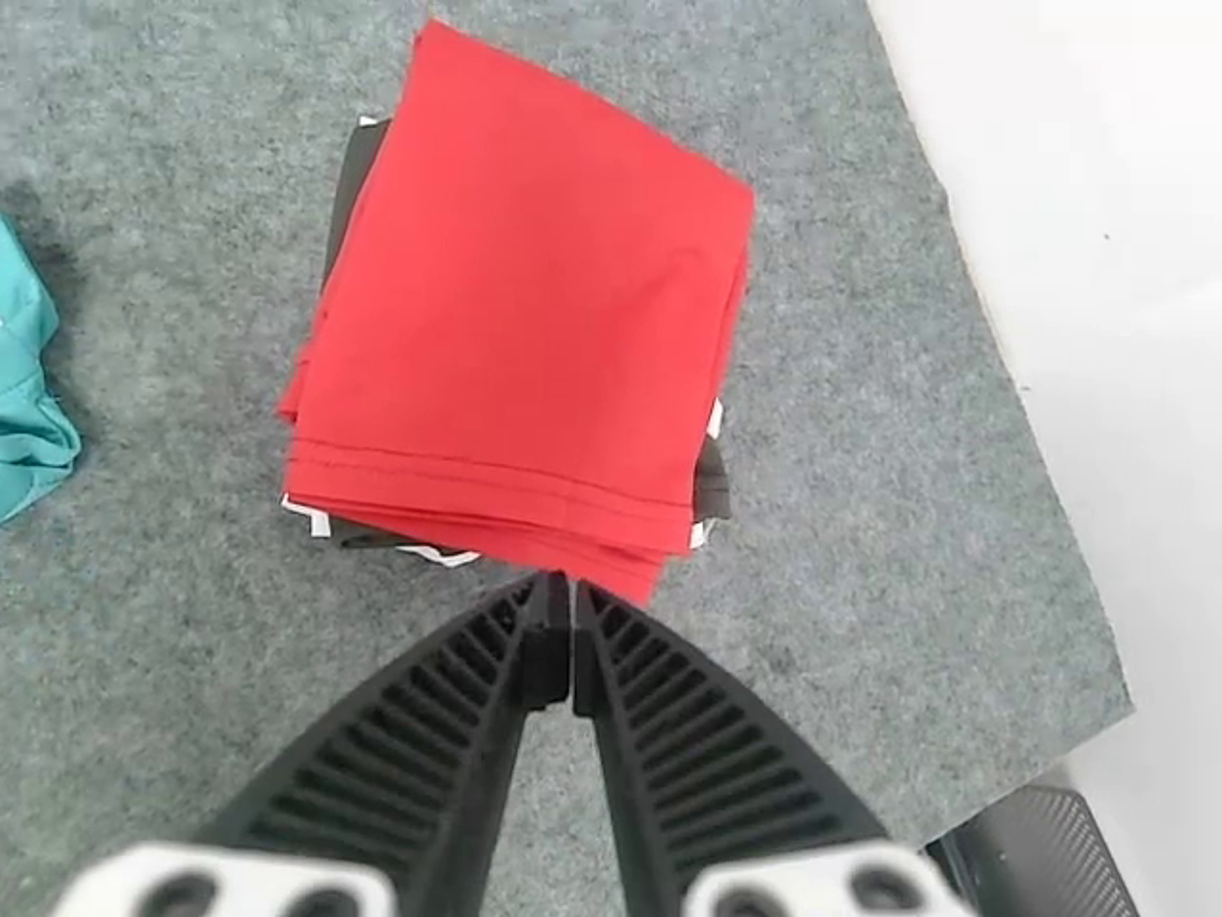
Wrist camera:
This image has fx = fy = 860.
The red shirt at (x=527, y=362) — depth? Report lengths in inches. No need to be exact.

Somewhere near 12 in.

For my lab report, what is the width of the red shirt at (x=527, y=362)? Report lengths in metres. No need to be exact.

About 0.15 m, judging by the image.

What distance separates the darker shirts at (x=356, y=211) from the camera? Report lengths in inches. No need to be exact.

11 in from the camera.

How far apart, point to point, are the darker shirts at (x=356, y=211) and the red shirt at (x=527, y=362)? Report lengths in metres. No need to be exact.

Close to 0.08 m.

